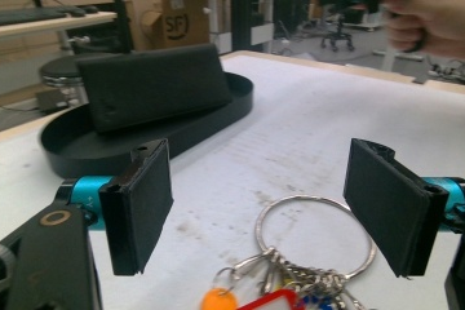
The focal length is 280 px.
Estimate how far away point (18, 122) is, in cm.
184.5
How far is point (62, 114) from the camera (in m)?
0.34
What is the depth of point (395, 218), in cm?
7.8
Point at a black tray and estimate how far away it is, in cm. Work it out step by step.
Position in the image: (69, 138)
Opposite edges: (45, 152), (251, 107)
Size in the image = sqrt((251 - 45)^2 + (152 - 107)^2) = 211 px
True size ≈ 25.4 cm
Distance from the camera = focal length * true size / size in the image = 280 * 25.4 / 211 = 33.7 cm
